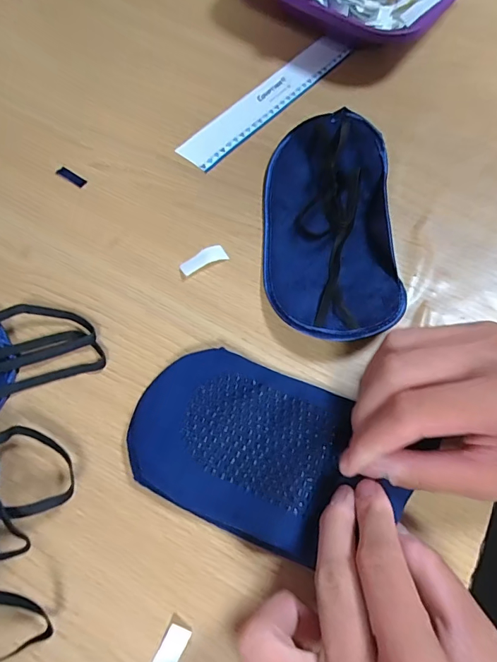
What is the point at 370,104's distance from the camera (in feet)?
1.149

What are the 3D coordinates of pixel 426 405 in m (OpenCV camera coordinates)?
(0.075, 0.031, 0.176)

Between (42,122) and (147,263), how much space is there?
16.0cm

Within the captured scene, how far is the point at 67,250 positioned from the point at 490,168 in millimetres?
328

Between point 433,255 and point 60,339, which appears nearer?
point 60,339

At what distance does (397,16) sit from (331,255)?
0.805 ft

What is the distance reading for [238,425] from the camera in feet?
0.772

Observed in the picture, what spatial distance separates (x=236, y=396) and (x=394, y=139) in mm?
249

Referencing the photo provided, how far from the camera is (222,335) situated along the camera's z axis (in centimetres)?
26.3

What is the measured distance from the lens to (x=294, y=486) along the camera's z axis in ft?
0.700

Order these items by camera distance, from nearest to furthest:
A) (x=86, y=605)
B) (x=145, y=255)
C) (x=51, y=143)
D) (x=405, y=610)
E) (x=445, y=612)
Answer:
(x=405, y=610)
(x=445, y=612)
(x=86, y=605)
(x=145, y=255)
(x=51, y=143)

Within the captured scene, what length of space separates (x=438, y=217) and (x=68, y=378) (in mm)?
278

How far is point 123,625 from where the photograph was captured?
200 millimetres

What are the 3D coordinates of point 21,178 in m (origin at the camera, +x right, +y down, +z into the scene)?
(-0.168, -0.113, 0.309)

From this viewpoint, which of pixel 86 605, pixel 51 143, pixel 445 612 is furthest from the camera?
pixel 51 143

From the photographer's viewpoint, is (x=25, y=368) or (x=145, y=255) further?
(x=145, y=255)

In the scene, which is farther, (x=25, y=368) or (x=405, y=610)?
(x=25, y=368)

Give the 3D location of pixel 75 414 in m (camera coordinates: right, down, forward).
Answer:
(-0.100, 0.048, 0.240)

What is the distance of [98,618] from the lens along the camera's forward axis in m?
0.201

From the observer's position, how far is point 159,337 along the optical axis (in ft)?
0.857

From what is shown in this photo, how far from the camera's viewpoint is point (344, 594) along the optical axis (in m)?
0.163

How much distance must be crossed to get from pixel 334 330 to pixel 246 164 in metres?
0.157

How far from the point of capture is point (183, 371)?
242 mm
